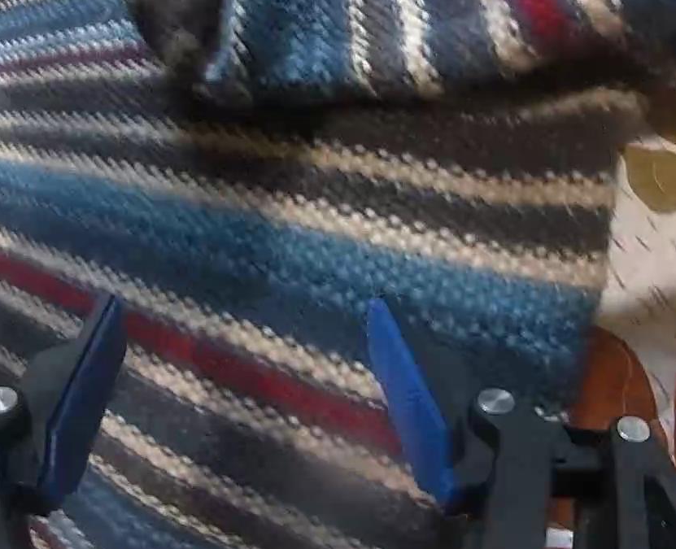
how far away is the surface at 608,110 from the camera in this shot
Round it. ~5in
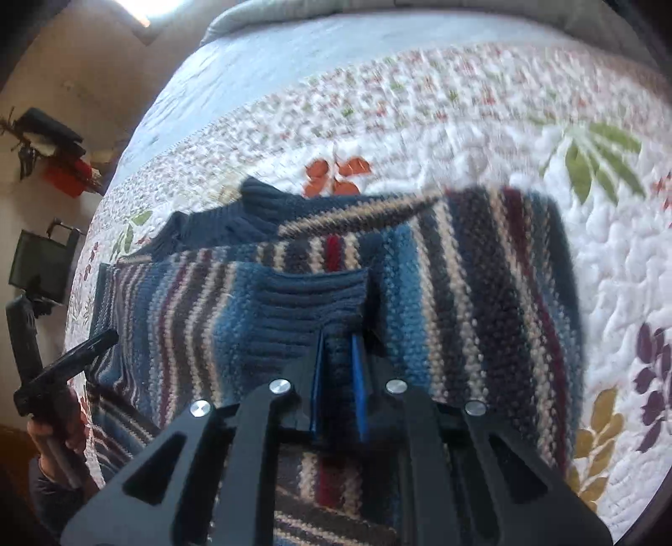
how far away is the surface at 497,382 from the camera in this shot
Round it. ~3in
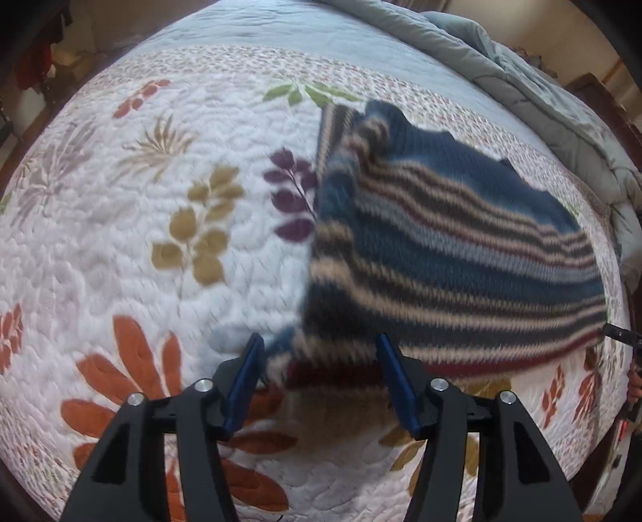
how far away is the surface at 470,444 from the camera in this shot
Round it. ~6in
